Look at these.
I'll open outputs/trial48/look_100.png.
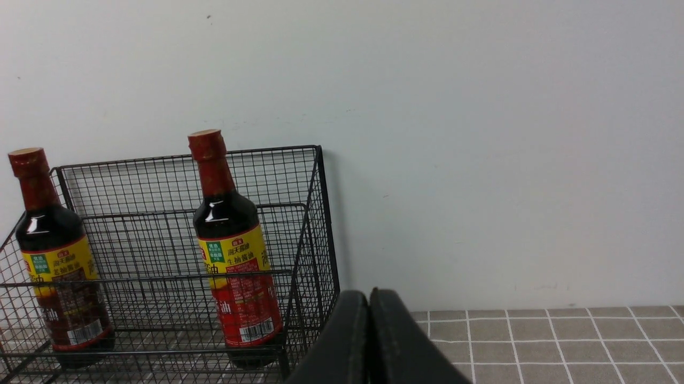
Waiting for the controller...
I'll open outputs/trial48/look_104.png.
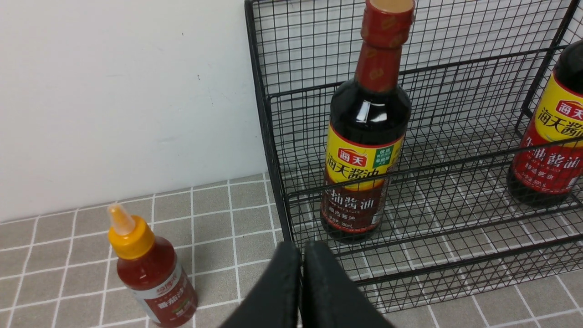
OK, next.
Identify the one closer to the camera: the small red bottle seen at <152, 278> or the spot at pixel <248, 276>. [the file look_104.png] the small red bottle seen at <152, 278>
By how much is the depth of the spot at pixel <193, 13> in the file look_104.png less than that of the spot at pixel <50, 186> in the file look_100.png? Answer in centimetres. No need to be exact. 15 cm
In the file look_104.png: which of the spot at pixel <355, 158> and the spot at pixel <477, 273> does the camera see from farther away the spot at pixel <477, 273>
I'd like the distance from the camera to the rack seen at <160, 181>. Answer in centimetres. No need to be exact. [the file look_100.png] about 64 cm
